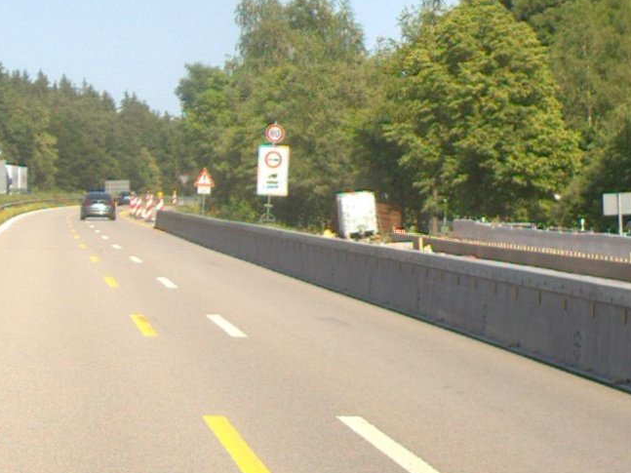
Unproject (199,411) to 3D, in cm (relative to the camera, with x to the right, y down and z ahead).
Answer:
(-76, 114, 2200)

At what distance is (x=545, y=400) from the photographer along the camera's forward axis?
23985 mm

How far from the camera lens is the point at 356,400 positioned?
23.4 m

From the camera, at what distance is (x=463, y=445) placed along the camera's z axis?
1940 centimetres

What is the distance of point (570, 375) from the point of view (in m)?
26.7

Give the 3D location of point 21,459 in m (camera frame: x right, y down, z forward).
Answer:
(-1.59, 1.20, 18.02)

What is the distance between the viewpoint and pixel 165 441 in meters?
19.6

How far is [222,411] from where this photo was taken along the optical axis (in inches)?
868

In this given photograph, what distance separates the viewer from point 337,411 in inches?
873

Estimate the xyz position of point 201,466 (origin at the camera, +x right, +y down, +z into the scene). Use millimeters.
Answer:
(-608, 1224, 17901)

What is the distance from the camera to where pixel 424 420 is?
855 inches

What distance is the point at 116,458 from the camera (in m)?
18.1
